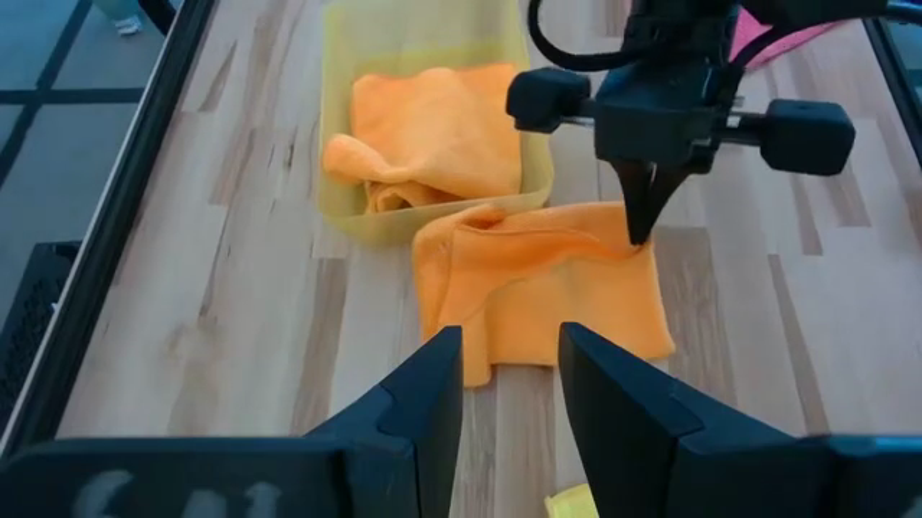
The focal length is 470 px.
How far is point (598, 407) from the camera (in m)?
0.082
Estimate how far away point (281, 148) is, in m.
0.470
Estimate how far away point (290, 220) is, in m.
0.436
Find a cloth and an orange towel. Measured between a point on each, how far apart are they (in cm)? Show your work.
Cloth: pixel (430, 150), depth ≈ 37.9 cm
Orange towel: pixel (523, 272), depth ≈ 35.5 cm
Gap across the image ≈ 12.3 cm
Depth gap = 37.9 - 35.5 = 2.4 cm
Straight-line distance = √(gap across the image² + depth gap²) = √(12.3² + 2.4²) = 12.5 cm
